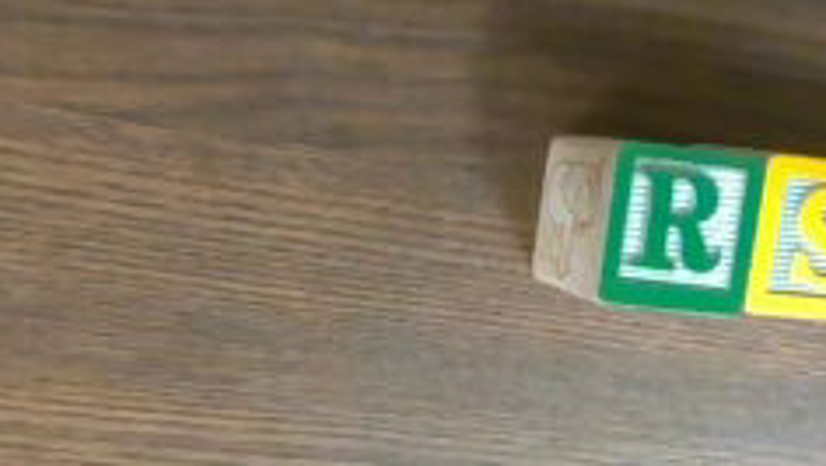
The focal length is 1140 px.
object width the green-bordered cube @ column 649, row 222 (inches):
1.5
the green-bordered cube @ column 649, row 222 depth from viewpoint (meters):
0.205
